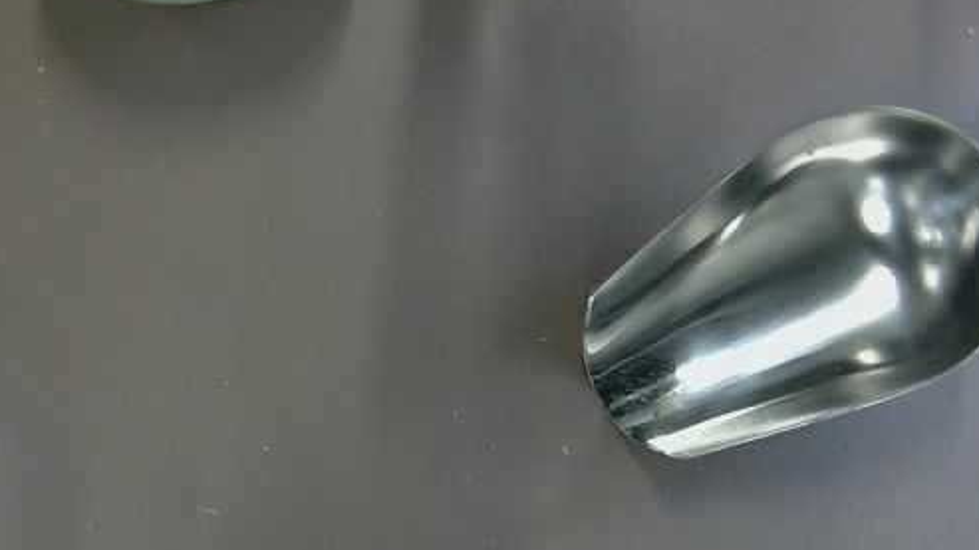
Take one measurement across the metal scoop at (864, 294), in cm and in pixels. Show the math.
True span ≈ 9.3 cm
Edges: (808, 126), (897, 394)
Span in the image = √((897 − 808)² + (394 − 126)²) = 282 px
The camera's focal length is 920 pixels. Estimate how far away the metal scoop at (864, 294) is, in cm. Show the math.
Distance from the camera = focal length × true span ÷ span in the image = 920 × 9.3 ÷ 282 = 30.3 cm
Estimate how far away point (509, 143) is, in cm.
35.9
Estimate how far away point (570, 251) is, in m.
0.35
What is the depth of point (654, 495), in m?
0.34
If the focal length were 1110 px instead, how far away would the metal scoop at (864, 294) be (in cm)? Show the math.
Distance from the camera = focal length × true span ÷ span in the image = 1110 × 9.3 ÷ 282 = 36.6 cm
